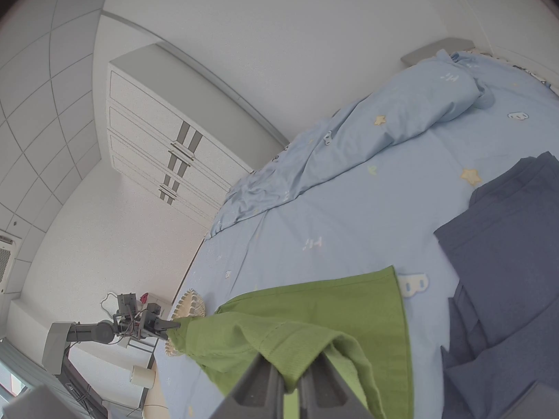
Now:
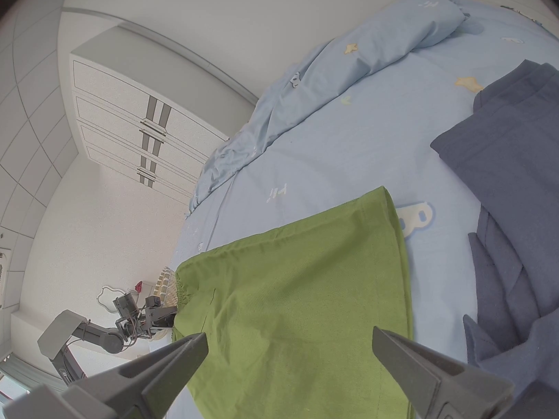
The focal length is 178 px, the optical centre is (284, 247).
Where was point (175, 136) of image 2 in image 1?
[202, 162]
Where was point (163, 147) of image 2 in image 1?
[189, 170]
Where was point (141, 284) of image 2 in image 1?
[147, 295]
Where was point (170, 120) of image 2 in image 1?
[200, 146]
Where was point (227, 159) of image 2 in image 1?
[258, 196]
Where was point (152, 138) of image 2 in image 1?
[179, 160]
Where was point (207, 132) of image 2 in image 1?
[233, 163]
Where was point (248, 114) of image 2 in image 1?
[275, 151]
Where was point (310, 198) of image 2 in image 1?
[342, 256]
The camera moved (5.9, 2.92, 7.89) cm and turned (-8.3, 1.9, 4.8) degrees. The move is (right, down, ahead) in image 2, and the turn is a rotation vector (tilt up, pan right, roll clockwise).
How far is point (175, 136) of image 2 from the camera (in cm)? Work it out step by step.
Match in image 1: (202, 162)
Lens distortion: too large to triangulate
Depth by eye: about 112.1 cm
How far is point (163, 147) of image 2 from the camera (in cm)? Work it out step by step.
Match in image 1: (189, 170)
Lens distortion: too large to triangulate
Depth by eye: about 124.0 cm
